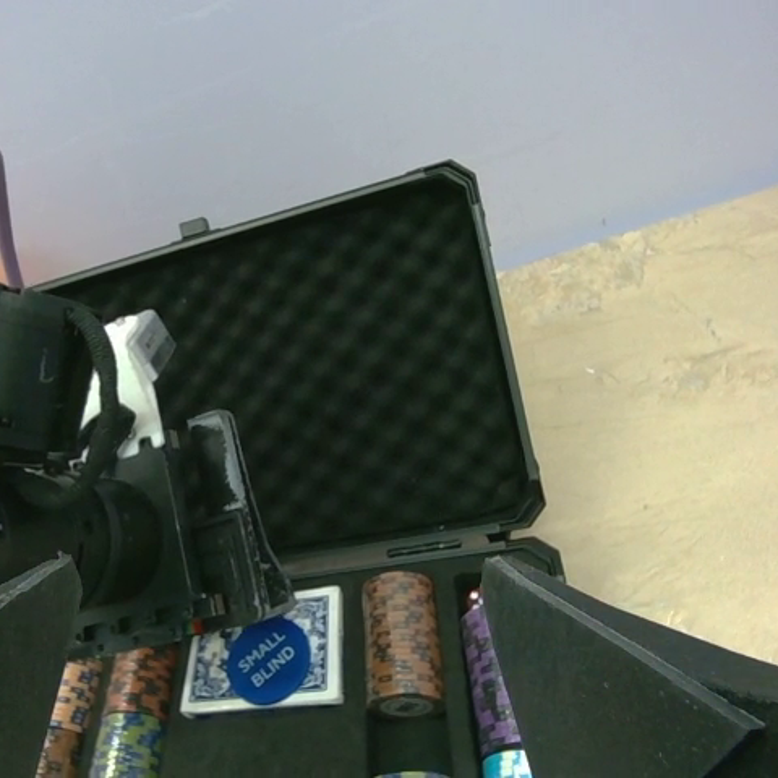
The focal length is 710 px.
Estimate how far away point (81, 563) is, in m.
0.266
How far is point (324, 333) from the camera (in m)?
0.435
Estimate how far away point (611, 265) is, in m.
0.584
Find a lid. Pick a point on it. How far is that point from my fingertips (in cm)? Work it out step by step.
Where the fingertips would meet: at (280, 571), depth ~ 14.6 cm
Lid: at (328, 308), depth ~ 43.3 cm
Ahead = object depth - fingertip depth = 43.3 - 14.6 = 28.7 cm
Right of the fingertips ~ 2.5 cm
Down from the fingertips ~ -9.0 cm
Distance = sqrt(ahead**2 + right**2 + down**2) = sqrt(28.7**2 + 2.5**2 + (-9.0)**2) = 30.2 cm
